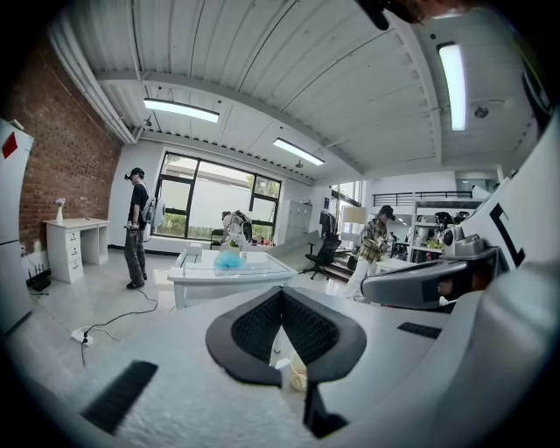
### What's the distance from my viewpoint to pixel column 217, row 133, in metres? No need to be exact. Reply in plain English.
Its depth is about 2.4 metres.

### Of pixel column 298, row 237 and pixel column 397, row 174, which has the smaller depth? Reply in plain English.
Pixel column 397, row 174.

### Nearer to camera: pixel column 197, row 175, or pixel column 244, row 140? Reply in plain English.
Closer: pixel column 244, row 140

### At what distance from the camera does pixel column 229, row 276 appear, in metres? No need to be exact. Reply in plain English.
I'd say 0.7 metres.

### Give me the depth of pixel column 241, row 135. Report lengths in metres. No need to be exact. Reply in plain English.
Somewhere near 2.5 metres.

### how far between pixel column 217, row 133 and pixel column 397, row 174
Report lengths in metres. No need to be exact. Reply in plain English.
~4.2 metres

